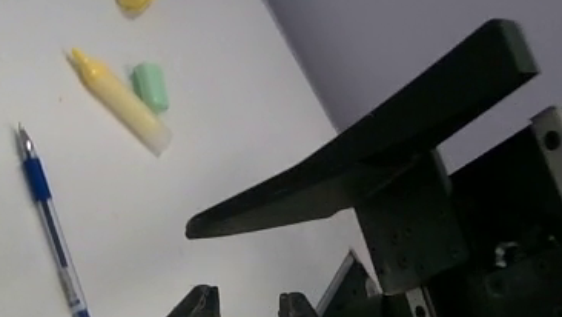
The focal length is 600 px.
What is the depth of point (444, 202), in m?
0.212
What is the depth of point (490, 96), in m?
0.174
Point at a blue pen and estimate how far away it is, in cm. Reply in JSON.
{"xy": [31, 163], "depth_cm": 39.2}
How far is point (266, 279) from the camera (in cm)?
56.5
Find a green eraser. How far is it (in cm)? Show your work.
Location: (148, 76)
Edge pixels: (144, 64), (154, 111)
Span in pixels = √((154 − 144)² + (111 − 64)²) = 48 px
True span ≈ 4.1 cm
Depth = focal length × true span ÷ span in pixels = 600 × 4.1 ÷ 48 = 51.2 cm
